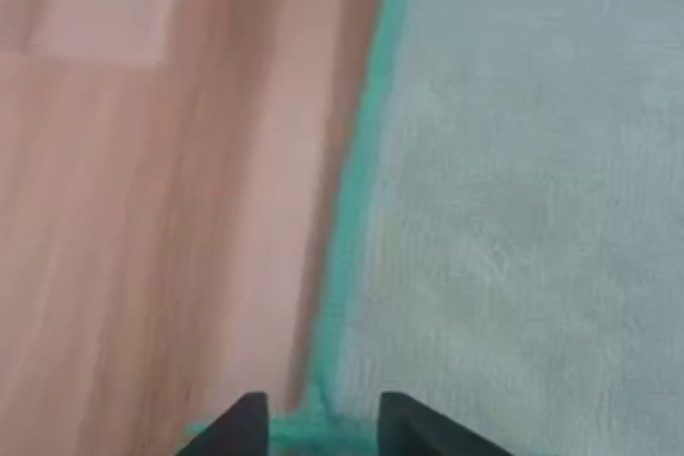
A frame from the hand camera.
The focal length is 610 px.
Q1. The pale sage green microfiber towel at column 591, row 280: how do the jaws need to move on all three axes to get there, in mm?
A1. The fingertips need to go 65 millimetres to the right, 14 millimetres up and 38 millimetres forward.

